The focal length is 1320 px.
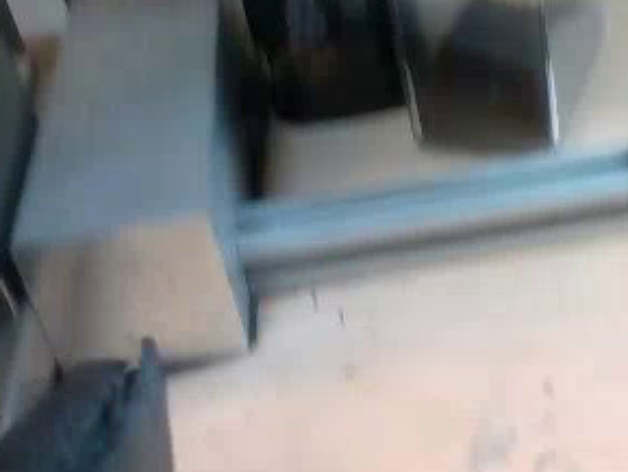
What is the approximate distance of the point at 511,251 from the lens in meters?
0.591

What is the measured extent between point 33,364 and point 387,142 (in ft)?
0.721

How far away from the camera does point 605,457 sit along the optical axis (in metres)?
0.496

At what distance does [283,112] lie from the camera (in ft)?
2.275

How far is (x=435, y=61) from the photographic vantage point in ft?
2.136

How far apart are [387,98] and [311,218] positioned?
11.4 centimetres

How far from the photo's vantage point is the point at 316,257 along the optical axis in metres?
0.594

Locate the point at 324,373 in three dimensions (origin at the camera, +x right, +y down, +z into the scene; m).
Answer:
(0.005, 0.057, 0.562)

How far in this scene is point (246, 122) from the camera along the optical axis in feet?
2.160

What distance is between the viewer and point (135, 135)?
574mm

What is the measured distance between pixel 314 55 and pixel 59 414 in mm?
564

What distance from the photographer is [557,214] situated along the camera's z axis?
0.582 metres

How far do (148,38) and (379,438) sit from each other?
23.2 centimetres

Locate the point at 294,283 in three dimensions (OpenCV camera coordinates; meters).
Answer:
(-0.009, 0.021, 0.599)

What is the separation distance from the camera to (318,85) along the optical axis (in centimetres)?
67.3

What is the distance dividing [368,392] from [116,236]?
120mm

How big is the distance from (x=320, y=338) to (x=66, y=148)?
135mm

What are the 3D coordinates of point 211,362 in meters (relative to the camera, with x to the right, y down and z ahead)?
(-0.043, 0.054, 0.577)
